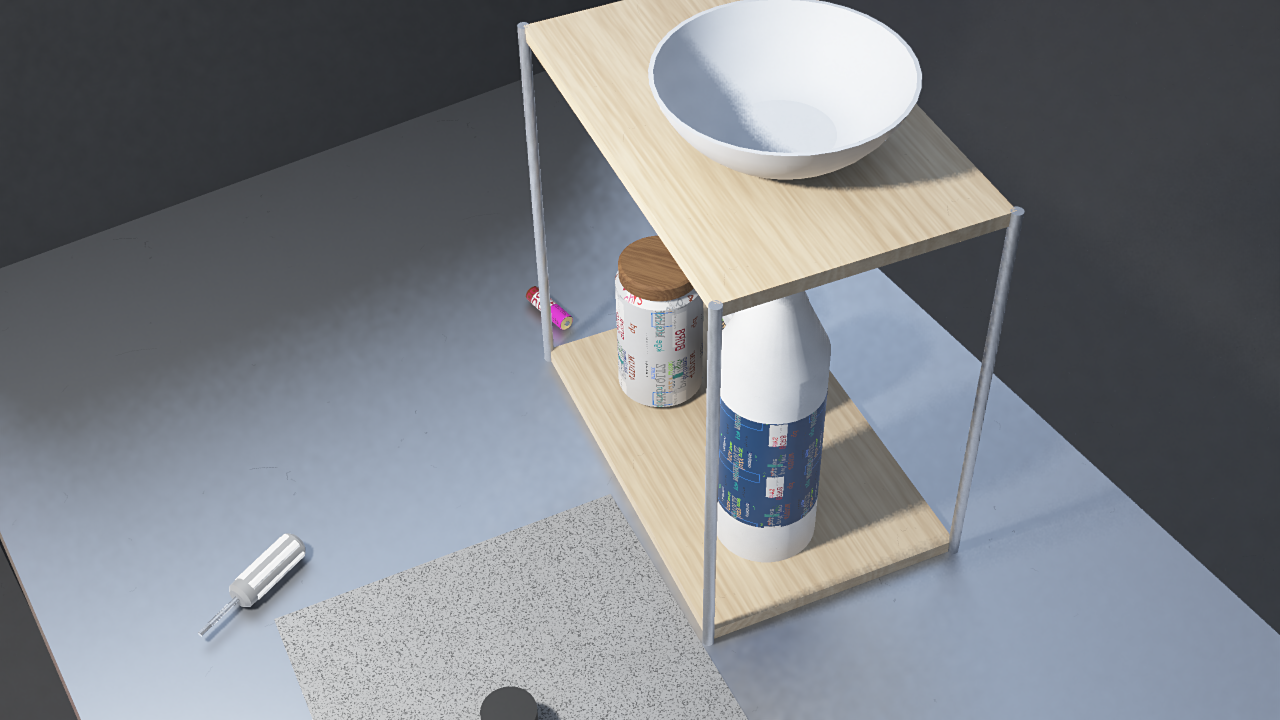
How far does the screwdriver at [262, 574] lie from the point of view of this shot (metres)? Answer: 1.18 m.
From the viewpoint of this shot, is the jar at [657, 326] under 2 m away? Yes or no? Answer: Yes.
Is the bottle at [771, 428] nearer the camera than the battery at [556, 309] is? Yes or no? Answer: Yes.
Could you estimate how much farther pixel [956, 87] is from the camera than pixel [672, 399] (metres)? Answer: 1.93 m.
